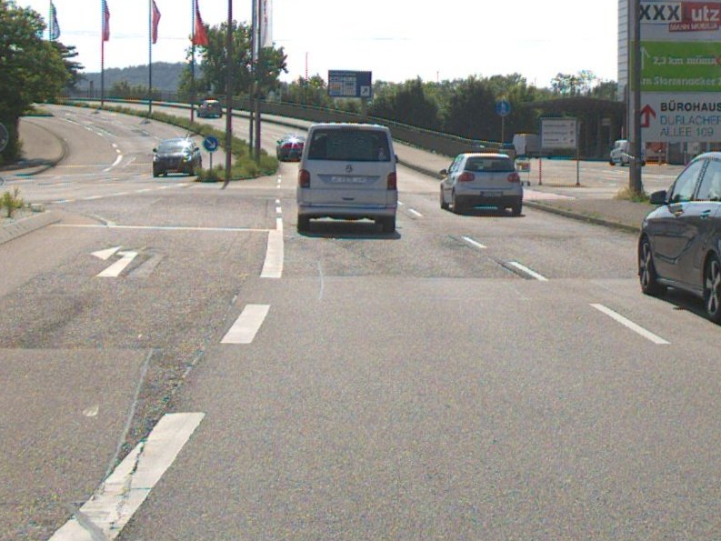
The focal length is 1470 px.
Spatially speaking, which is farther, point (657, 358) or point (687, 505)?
point (657, 358)

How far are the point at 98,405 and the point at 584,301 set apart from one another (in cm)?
690

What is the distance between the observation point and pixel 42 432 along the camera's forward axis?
26.2ft

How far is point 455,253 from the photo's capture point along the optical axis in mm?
21111

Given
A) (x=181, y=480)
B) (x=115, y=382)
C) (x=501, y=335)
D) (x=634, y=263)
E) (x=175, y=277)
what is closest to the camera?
(x=181, y=480)

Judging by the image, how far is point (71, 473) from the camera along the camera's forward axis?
22.9ft

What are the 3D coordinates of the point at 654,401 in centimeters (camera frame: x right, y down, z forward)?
(175, 74, 874)

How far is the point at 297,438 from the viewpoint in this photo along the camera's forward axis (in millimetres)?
7750

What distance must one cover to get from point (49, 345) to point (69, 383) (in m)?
1.72

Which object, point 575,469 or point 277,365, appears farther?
point 277,365

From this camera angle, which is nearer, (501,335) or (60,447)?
(60,447)

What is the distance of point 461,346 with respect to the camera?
11.2m

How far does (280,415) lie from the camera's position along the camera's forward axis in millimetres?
8436

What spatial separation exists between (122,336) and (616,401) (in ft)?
14.6

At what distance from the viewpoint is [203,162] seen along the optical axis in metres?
59.0

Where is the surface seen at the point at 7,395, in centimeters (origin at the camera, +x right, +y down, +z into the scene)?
(-212, 71, 905)

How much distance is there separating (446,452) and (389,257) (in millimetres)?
12768

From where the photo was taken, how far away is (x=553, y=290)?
51.0 ft

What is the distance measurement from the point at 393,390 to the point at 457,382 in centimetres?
58

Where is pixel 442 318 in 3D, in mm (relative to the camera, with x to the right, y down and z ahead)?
(724, 405, 13024)

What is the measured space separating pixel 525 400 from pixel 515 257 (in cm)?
1172

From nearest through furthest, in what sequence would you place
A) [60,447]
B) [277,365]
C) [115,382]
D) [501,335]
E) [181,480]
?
[181,480] → [60,447] → [115,382] → [277,365] → [501,335]

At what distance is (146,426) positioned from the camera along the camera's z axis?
8138 mm
